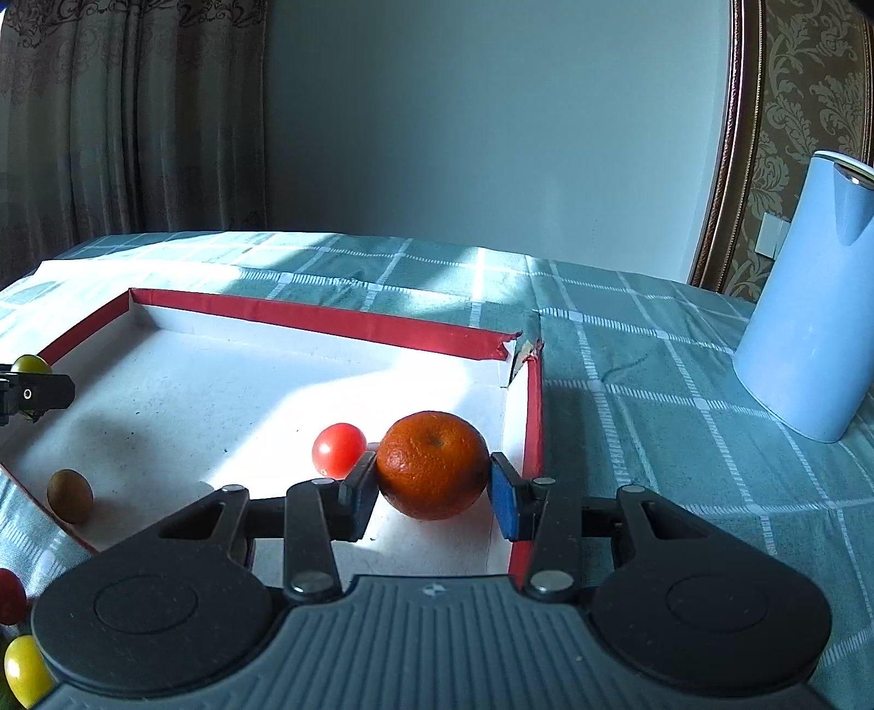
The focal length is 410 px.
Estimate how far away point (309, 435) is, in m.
0.206
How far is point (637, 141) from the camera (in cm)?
71.2
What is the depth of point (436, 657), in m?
0.042
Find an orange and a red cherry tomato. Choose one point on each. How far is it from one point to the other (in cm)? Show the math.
Orange: at (432, 459), depth ≈ 12.5 cm
Red cherry tomato: at (341, 444), depth ≈ 17.6 cm
Offset in the image plane ≈ 4.0 cm
Depth offset = 17.6 - 12.5 = 5.1 cm
Distance = sqrt(offset in the image plane^2 + depth offset^2) = sqrt(4.0^2 + 5.1^2) = 6.5 cm
